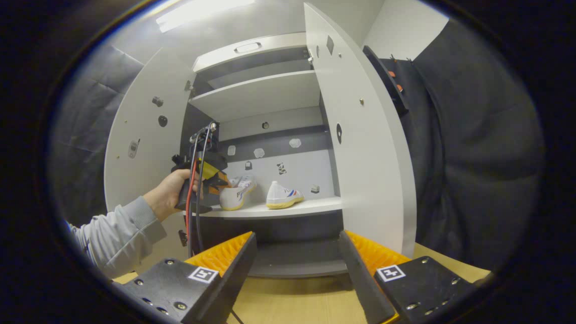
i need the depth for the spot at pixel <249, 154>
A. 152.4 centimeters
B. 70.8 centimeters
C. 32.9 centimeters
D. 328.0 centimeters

B

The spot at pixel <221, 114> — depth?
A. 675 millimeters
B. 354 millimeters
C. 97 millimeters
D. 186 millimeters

A

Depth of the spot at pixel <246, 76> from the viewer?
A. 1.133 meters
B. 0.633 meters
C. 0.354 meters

B

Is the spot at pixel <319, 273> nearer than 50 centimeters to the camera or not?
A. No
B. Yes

B

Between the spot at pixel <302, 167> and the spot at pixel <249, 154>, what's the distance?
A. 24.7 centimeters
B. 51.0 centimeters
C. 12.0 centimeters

A

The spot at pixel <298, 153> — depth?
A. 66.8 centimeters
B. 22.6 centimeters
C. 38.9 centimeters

A

